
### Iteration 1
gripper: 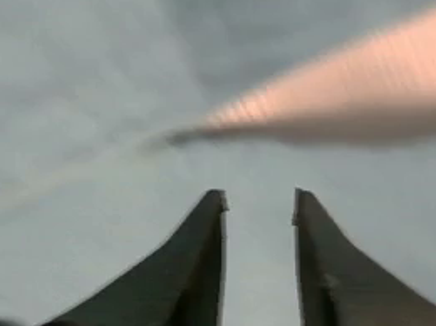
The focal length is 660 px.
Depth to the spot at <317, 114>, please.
26.0 centimeters
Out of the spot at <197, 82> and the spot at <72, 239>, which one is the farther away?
the spot at <72, 239>

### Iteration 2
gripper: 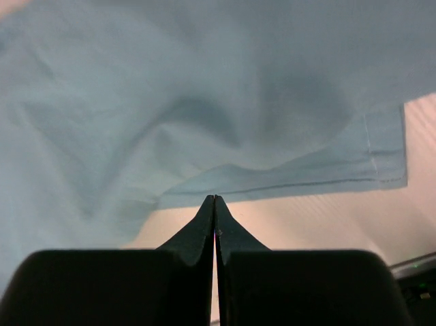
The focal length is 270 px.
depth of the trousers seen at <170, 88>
22.4 centimeters
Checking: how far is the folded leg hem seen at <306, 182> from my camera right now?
22.0 centimeters
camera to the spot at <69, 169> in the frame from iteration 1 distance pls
29.4 centimeters
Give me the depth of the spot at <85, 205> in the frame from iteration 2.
34.0 centimeters

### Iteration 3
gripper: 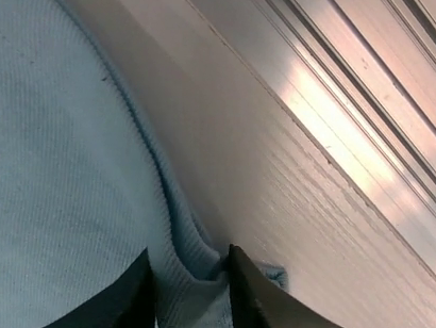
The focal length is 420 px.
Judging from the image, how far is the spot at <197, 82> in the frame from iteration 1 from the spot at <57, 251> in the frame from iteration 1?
11.4 centimeters
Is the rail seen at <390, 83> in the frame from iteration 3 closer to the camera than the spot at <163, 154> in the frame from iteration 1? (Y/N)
Y
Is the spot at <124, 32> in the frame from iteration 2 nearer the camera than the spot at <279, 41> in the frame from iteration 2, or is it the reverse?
the spot at <279, 41> in the frame from iteration 2
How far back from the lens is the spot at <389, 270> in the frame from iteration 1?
27.5 centimeters
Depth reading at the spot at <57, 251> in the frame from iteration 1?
31.8 centimeters
